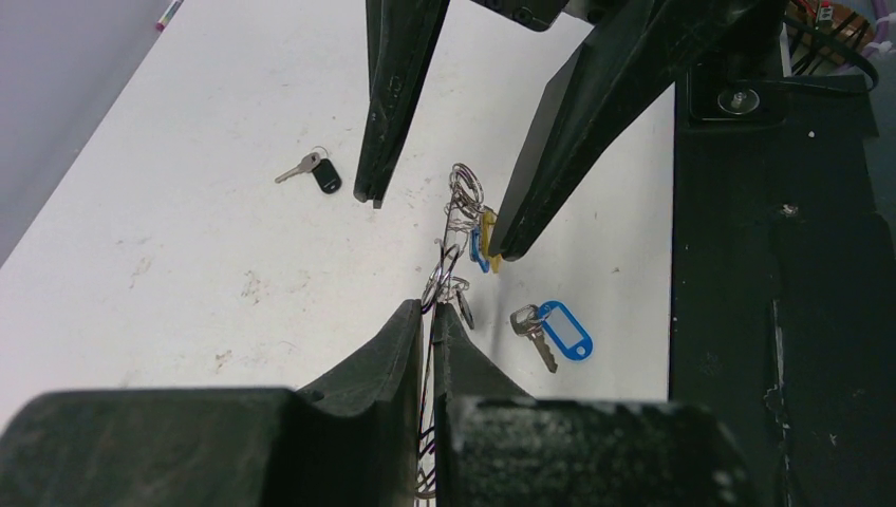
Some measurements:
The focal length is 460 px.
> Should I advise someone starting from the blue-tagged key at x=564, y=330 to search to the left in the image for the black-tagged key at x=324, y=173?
yes
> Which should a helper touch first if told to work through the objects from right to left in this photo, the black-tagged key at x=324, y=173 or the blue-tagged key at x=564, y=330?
the blue-tagged key
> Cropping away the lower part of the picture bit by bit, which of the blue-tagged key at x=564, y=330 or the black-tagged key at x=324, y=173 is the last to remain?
the black-tagged key
